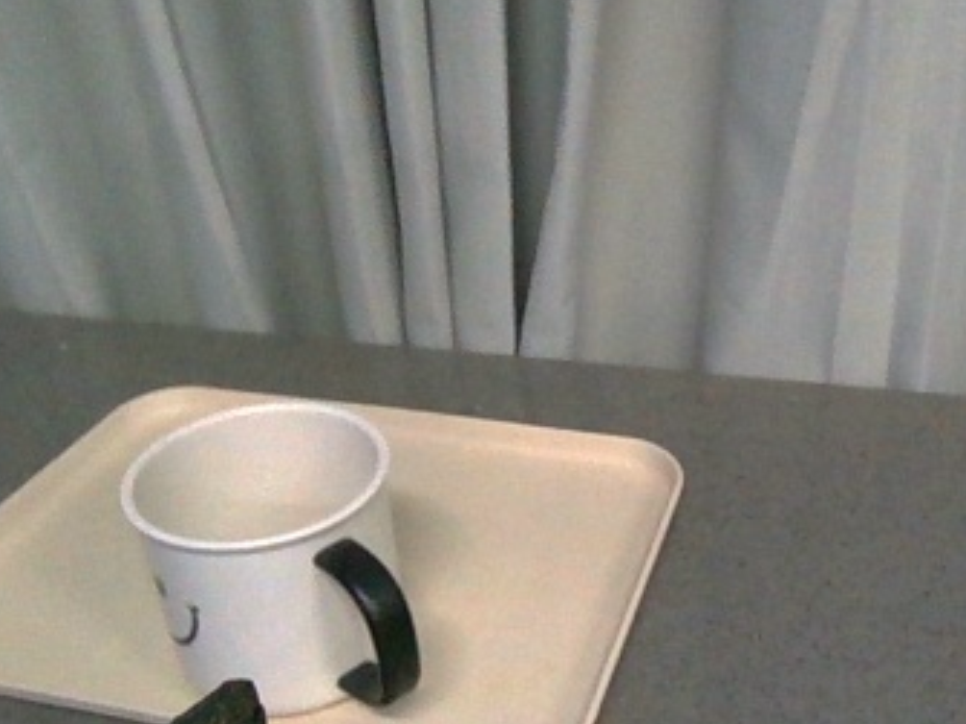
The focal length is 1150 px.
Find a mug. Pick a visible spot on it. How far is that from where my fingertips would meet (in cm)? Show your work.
Where the fingertips would meet: at (737, 722), depth ≈ 10.0 cm
Mug: at (258, 506), depth ≈ 45.8 cm
Forward = object depth − fingertip depth = 45.8 − 10.0 = 35.8 cm
Right of the fingertips ≈ -16.3 cm
Down from the fingertips ≈ -0.6 cm
Straight-line distance = √(forward² + right² + down²) = √(35.8² + (-16.3)² + (-0.6)²) = 39.3 cm
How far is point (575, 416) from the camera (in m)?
0.635
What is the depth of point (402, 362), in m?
0.692
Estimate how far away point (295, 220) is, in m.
0.680
